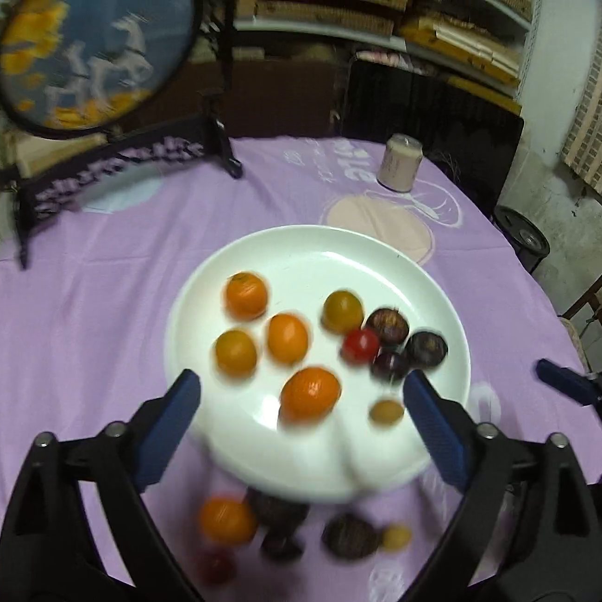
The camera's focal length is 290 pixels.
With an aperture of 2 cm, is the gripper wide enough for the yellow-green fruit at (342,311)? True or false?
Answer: false
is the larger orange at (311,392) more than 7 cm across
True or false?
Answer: false
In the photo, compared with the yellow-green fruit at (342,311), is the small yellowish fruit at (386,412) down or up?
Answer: down
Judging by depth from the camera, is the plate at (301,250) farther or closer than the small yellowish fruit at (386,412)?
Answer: farther
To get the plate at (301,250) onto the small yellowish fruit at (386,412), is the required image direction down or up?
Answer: down
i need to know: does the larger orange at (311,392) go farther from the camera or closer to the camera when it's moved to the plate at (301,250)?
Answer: farther
